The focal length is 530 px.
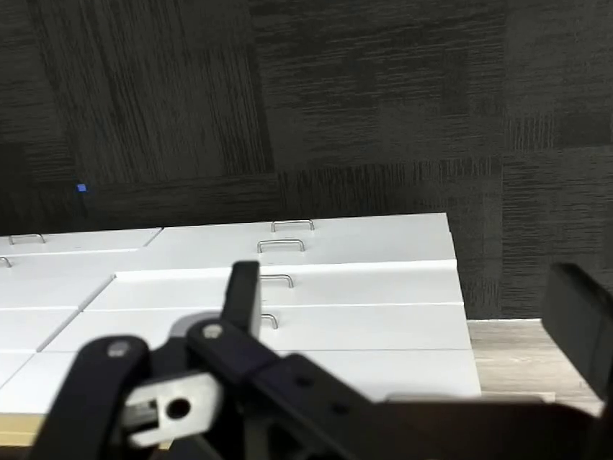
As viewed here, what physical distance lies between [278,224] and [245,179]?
22.2 centimetres

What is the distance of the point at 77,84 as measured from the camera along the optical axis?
4.976 ft

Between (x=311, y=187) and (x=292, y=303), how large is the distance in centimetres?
56.7

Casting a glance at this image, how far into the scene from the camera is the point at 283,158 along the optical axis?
1.513 meters

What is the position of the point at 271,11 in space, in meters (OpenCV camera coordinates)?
(-0.088, -0.559, 1.349)

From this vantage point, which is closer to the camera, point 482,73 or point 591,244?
point 482,73

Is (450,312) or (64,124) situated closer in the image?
(450,312)

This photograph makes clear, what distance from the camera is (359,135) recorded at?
4.756 ft

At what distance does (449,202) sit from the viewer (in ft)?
4.883

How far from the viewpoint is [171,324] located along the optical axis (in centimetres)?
102.5

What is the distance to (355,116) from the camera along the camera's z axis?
142.8 cm

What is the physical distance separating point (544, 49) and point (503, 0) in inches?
6.19

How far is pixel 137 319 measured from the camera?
41.75 inches

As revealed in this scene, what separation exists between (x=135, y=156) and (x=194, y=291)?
0.630 metres

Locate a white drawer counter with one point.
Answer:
(381, 242)

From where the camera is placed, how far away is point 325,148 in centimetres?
147.8

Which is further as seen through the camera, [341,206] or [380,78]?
[341,206]

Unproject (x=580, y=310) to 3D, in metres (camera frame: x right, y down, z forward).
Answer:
(0.073, 0.021, 0.141)
